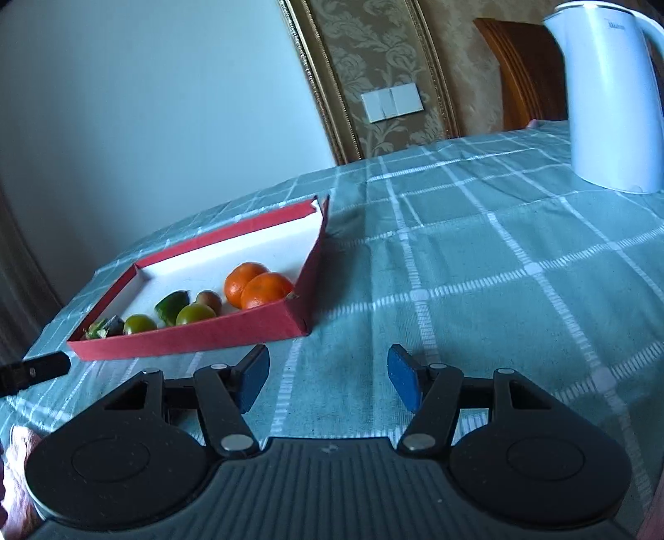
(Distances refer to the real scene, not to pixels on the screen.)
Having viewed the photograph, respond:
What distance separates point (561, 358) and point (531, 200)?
0.686 ft

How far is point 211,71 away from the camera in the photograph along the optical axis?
2.332 ft

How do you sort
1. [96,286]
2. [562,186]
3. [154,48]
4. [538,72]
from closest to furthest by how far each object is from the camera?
[562,186], [96,286], [154,48], [538,72]

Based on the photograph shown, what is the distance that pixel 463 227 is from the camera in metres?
0.27

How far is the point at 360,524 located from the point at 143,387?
73 mm

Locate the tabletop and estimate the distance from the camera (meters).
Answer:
(477, 266), 0.217 meters

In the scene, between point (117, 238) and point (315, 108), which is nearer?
point (315, 108)

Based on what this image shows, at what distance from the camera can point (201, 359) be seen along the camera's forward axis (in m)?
0.23

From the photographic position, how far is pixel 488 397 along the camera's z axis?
3.14 inches

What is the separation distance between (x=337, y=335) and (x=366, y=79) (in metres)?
0.80

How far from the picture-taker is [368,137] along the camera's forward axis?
0.81 meters

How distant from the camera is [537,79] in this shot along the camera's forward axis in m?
0.70

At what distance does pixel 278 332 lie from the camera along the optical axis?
21.3 cm

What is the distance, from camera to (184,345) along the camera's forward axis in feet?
0.76

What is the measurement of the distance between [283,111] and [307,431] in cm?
87.4

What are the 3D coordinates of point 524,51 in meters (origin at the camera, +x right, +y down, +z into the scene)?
(0.664, -0.767, 0.679)

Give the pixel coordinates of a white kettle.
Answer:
(609, 103)

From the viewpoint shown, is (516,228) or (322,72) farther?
(322,72)

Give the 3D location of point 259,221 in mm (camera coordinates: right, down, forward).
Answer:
(-85, -70, 372)
